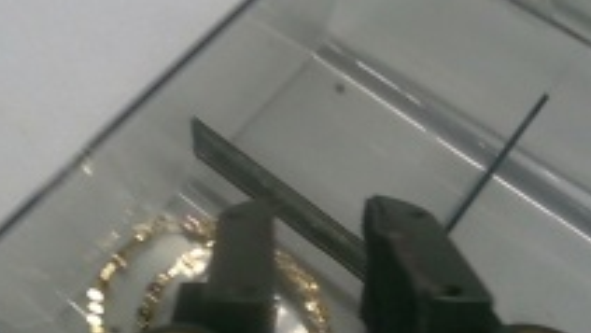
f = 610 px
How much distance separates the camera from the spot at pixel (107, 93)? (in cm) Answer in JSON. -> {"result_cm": 17.1}
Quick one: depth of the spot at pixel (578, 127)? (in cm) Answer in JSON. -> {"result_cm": 17.3}
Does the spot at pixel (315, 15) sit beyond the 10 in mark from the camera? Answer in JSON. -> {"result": false}
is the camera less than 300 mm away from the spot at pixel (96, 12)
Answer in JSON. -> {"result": true}
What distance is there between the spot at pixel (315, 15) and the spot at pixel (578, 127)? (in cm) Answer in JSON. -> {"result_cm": 7.9}
